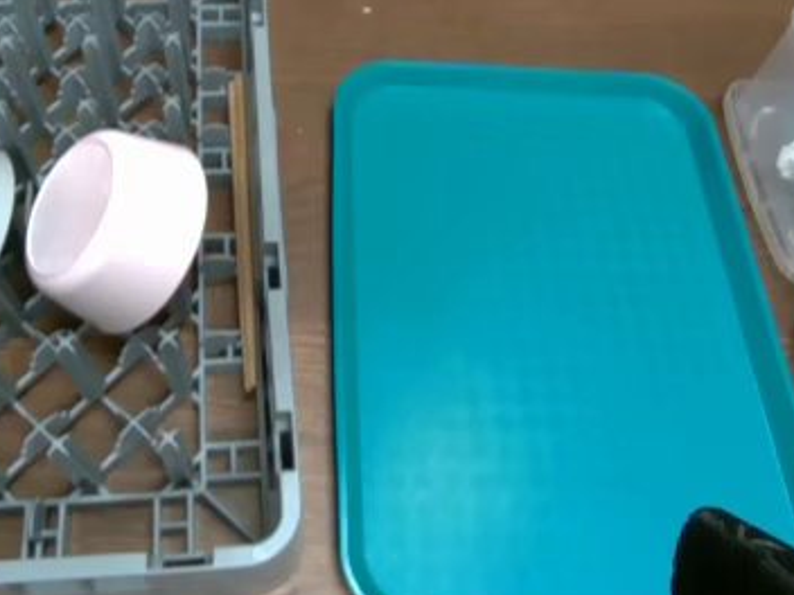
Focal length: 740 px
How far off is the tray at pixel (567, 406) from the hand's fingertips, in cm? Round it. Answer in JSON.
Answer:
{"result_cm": 41}
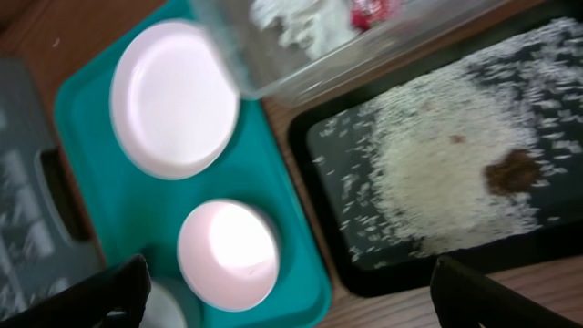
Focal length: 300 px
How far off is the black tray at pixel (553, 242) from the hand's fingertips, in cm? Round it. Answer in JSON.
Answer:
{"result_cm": 28}
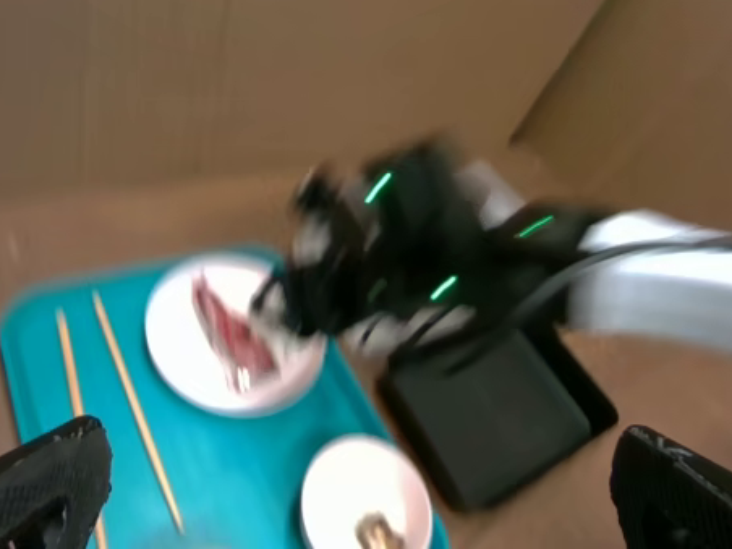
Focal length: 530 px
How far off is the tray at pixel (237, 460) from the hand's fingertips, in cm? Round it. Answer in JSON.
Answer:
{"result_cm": 43}
